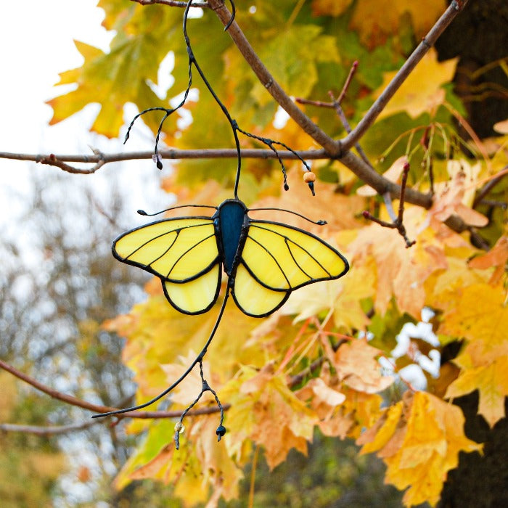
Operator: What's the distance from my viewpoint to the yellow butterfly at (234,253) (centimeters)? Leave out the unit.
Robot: 45.9
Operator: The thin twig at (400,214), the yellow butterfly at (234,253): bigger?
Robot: yellow butterfly
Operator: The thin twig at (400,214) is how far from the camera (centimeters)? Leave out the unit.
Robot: 55.7
